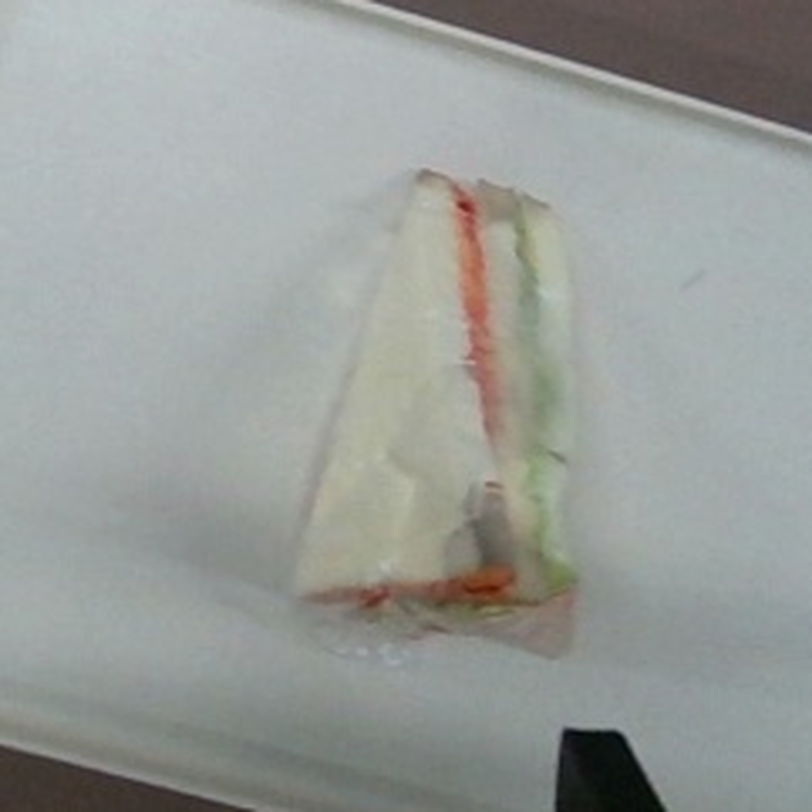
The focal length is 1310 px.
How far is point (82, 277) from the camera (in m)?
0.43
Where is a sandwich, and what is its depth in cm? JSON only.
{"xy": [449, 406], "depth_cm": 41.7}
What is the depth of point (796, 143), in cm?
42.9
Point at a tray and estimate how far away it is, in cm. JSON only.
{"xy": [69, 341], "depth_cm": 42.8}
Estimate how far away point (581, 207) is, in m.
0.43
